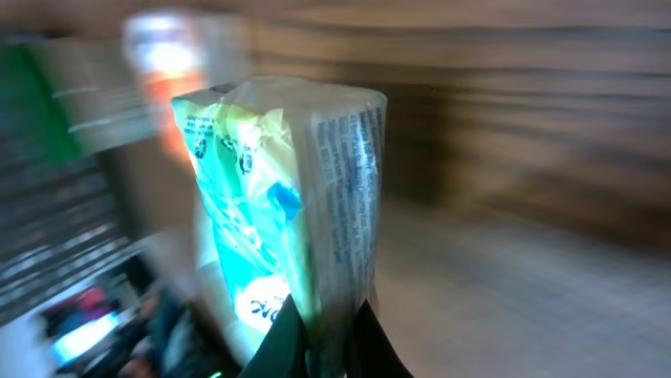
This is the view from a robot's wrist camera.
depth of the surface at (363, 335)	69mm
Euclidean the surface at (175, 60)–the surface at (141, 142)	227mm
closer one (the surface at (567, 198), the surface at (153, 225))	The surface at (567, 198)
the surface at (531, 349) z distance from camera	97mm
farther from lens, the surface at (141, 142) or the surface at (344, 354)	The surface at (141, 142)
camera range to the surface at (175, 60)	141mm
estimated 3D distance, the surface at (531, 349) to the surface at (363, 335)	60mm
